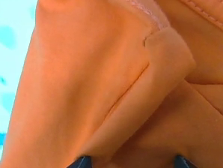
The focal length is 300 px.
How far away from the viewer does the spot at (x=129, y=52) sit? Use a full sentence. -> From where the picture was taken, the spot at (x=129, y=52) is about 13.7 cm away.
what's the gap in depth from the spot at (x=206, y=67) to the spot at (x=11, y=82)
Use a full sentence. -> Compared with the spot at (x=206, y=67), the spot at (x=11, y=82) is farther from the lens by 4.5 cm.
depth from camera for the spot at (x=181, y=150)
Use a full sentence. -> The spot at (x=181, y=150) has a depth from the camera of 13.9 cm.
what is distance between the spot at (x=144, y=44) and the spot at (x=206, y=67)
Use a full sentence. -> From the spot at (x=144, y=44) to the spot at (x=206, y=67) it is 3.0 cm.
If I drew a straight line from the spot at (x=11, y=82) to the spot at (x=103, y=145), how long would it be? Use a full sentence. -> The actual distance between the spot at (x=11, y=82) and the spot at (x=103, y=145) is close to 7.2 cm.
